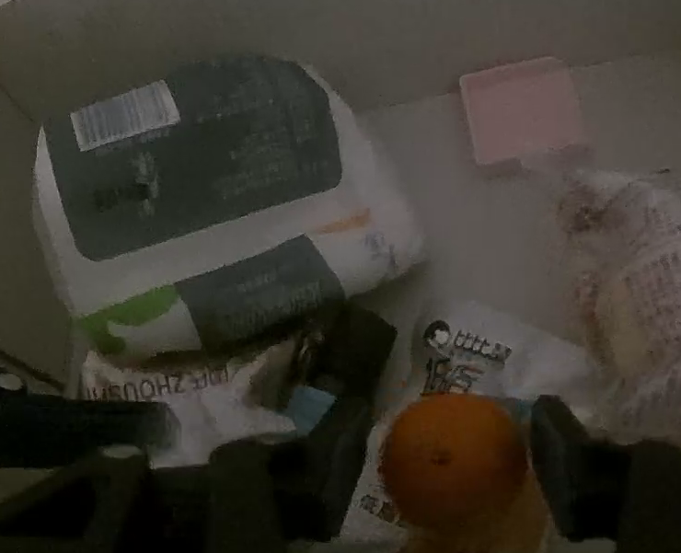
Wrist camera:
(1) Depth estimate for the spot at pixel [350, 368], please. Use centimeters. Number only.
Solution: 20
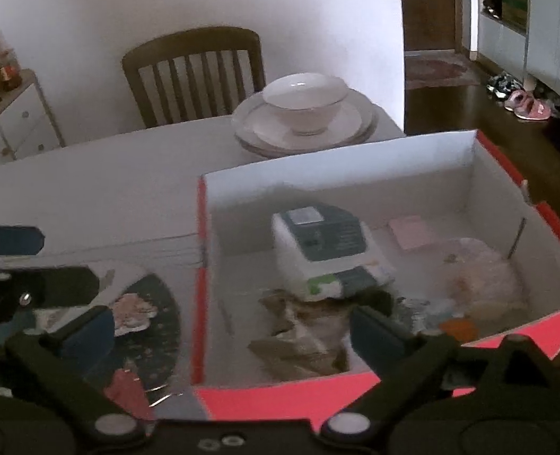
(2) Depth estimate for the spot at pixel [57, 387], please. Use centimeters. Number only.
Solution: 6
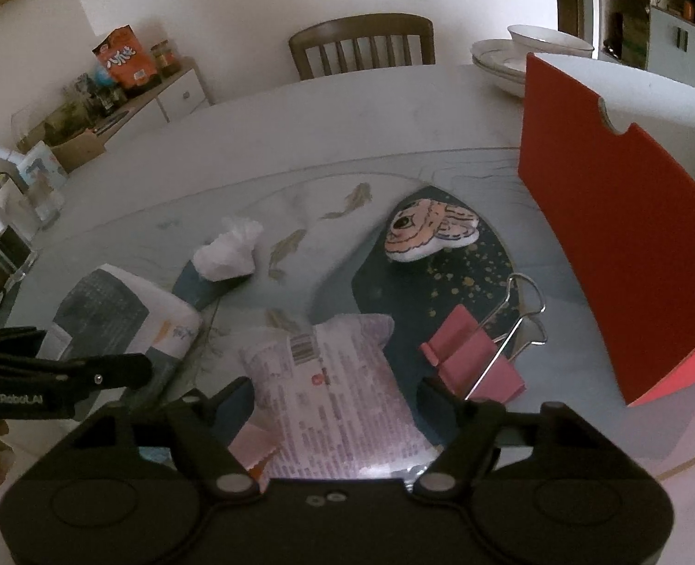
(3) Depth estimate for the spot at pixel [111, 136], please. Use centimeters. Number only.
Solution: 62
